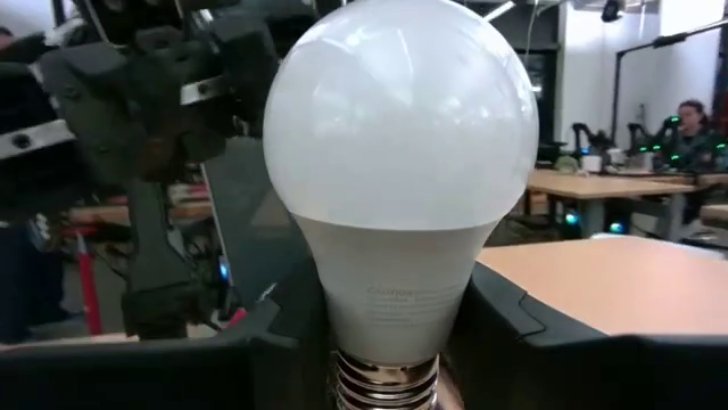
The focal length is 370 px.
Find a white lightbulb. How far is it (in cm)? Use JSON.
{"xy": [400, 131], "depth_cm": 6.0}
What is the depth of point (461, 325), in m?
0.09
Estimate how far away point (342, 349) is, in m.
0.09
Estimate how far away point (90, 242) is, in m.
1.81
